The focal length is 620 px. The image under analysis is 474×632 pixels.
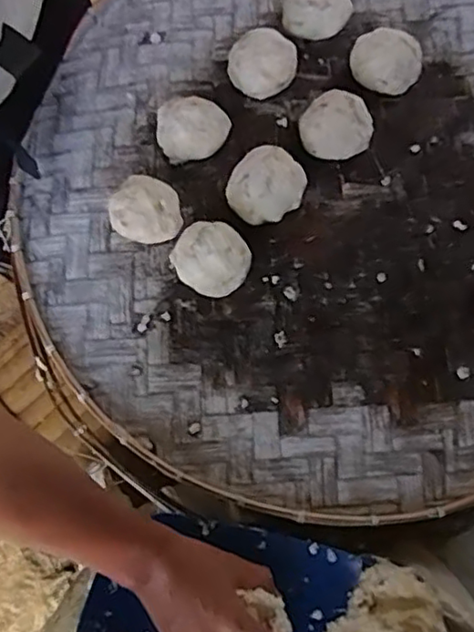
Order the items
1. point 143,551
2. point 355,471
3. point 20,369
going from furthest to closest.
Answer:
point 20,369 > point 355,471 > point 143,551

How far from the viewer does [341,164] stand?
0.693 metres

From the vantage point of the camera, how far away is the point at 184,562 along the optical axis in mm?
523

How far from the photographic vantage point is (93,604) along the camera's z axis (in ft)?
1.741

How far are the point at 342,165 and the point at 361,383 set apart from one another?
0.805 ft

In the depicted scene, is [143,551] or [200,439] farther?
[200,439]

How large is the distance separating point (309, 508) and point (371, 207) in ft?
1.071

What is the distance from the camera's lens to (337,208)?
2.228ft

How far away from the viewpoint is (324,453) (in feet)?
2.029

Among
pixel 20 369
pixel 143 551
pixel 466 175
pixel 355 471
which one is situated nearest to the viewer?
pixel 143 551

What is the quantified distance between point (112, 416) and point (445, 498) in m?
0.342

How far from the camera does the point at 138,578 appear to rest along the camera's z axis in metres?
0.514

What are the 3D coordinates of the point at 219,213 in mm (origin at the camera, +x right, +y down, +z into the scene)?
(-19, -111, 673)

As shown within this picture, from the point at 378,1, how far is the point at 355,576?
2.137 feet

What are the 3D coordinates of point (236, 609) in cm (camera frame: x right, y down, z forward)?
(0.0, 25.3, 53.0)

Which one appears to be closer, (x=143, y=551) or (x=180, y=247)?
(x=143, y=551)

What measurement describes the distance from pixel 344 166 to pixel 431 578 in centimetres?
43.7

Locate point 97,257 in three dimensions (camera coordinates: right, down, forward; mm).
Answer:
(-150, -63, 671)

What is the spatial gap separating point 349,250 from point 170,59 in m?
0.313

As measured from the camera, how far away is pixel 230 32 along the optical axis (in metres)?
0.746

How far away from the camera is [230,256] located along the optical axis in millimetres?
614

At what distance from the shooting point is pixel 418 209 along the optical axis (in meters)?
0.685
